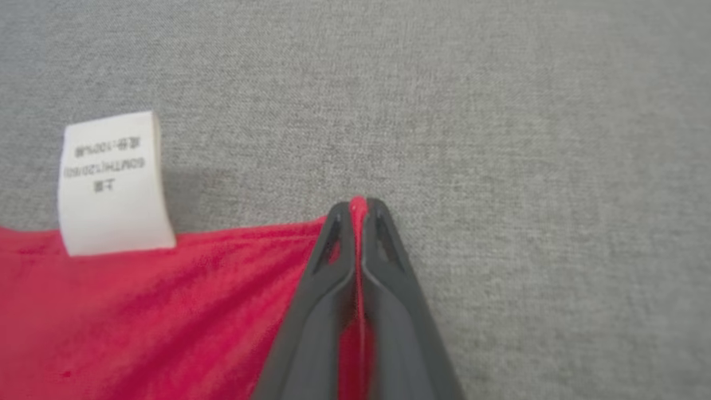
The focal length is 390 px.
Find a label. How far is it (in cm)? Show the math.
Location: (114, 217)
Endpoints: (101, 118), (120, 251)
Size in pixels = √((120 - 101)² + (251 - 118)²) = 134 px
Actual size ≈ 3.1 cm
Distance from the camera = focal length × actual size / size in pixels = 390 × 3.1 / 134 = 9.0 cm
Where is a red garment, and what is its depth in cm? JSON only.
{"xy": [11, 336], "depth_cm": 8.7}
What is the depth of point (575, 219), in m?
0.09
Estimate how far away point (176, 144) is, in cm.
11.4
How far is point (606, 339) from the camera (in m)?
0.07
